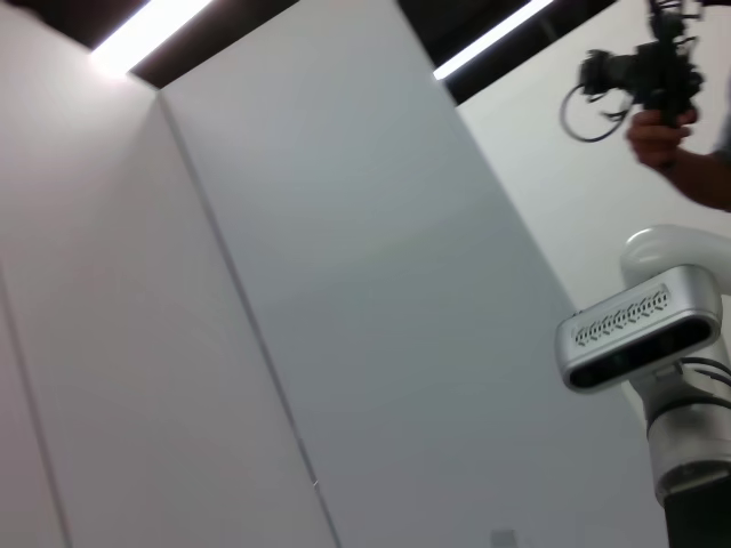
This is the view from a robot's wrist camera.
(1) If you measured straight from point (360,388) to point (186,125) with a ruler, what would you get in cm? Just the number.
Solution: 51.1
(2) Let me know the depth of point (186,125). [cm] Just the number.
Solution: 110.4
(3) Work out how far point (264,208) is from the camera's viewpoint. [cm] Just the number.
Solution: 102.4
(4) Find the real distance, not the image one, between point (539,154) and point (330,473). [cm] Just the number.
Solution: 170.8
